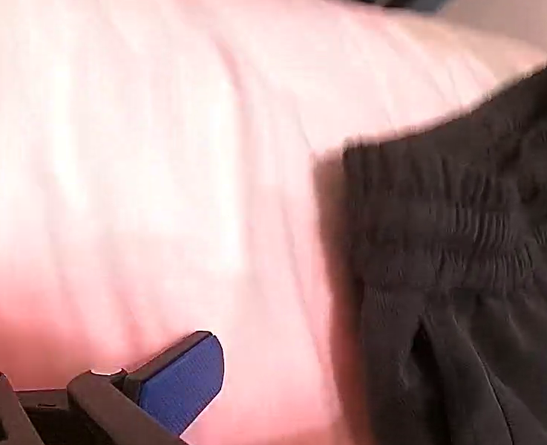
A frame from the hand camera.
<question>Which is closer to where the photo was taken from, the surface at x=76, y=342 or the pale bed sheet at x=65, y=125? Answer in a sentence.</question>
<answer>Checking the surface at x=76, y=342 against the pale bed sheet at x=65, y=125, the one with less depth is the surface at x=76, y=342.</answer>
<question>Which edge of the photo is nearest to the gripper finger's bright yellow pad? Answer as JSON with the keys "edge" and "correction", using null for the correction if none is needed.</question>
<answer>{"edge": "bottom", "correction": "The pad on the gripper finger is blue, not yellow."}</answer>
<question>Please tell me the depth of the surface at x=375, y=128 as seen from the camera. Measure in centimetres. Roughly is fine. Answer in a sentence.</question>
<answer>The depth of the surface at x=375, y=128 is 25 cm.</answer>
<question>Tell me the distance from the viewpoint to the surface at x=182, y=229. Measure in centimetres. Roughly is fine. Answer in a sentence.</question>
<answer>From where the picture was taken, the surface at x=182, y=229 is about 16 cm away.</answer>
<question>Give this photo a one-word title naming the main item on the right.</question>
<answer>Garment</answer>
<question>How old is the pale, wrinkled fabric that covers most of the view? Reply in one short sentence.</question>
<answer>I can't tell its age from a photo.</answer>
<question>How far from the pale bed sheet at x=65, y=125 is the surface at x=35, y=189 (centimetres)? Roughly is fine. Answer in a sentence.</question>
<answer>distance from the surface at x=35, y=189 to the pale bed sheet at x=65, y=125 is roughly 2 cm</answer>
